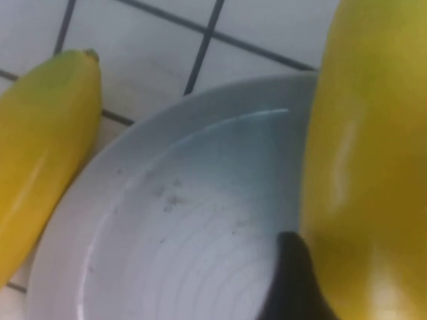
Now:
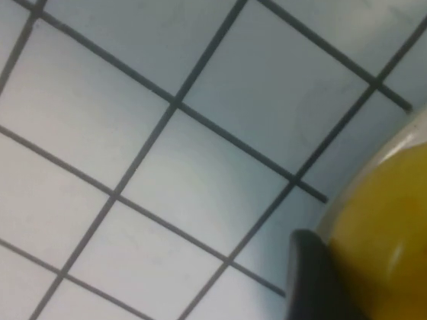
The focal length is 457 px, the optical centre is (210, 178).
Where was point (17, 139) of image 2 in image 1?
out of view
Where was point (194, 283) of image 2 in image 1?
out of view
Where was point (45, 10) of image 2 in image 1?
out of view
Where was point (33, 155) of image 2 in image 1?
out of view
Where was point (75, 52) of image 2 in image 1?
out of view
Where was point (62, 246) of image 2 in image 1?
out of view
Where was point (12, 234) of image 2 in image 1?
out of view
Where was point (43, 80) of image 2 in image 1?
out of view
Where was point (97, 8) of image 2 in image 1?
out of view
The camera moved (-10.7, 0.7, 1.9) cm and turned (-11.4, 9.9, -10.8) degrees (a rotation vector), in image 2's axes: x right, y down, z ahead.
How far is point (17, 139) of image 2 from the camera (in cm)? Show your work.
In image 1: out of view, so can't triangulate
Depth ≈ 14.9 cm
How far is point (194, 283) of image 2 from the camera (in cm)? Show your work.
In image 1: out of view, so can't triangulate
Depth ≈ 16.9 cm
